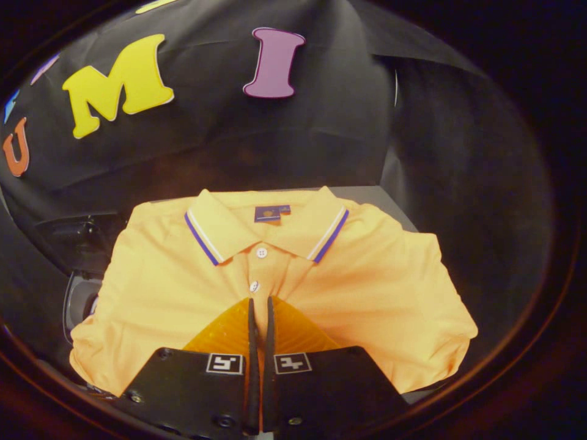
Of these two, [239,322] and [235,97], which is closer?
[239,322]

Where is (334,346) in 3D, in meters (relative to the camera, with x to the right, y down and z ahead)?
(0.024, 0.073, 0.079)

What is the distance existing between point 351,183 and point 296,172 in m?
0.21

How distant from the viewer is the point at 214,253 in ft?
0.57

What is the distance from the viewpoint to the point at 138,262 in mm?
152

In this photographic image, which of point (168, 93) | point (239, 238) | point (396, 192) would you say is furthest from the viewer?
point (396, 192)

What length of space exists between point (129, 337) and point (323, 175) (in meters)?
0.69

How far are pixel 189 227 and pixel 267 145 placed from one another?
43.3cm

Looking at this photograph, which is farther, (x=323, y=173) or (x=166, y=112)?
(x=323, y=173)

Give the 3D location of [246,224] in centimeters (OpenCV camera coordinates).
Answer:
(-5.0, 0.6, 20.5)

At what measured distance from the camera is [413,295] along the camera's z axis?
0.483 ft

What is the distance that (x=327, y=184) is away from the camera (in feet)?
2.25

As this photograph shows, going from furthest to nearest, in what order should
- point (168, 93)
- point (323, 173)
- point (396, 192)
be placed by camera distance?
point (323, 173), point (396, 192), point (168, 93)

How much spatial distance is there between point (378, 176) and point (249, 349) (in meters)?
0.71

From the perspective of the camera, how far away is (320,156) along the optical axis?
602 millimetres

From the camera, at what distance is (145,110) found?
0.32 m

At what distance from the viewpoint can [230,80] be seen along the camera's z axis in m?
0.35

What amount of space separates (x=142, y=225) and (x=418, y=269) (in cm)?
32.3

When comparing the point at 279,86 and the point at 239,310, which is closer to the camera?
the point at 239,310

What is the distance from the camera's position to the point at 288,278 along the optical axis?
0.532 ft

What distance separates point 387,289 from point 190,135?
0.57 metres

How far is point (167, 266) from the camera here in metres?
0.15

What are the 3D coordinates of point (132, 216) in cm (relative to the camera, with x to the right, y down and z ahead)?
(-21.9, -0.8, 20.4)
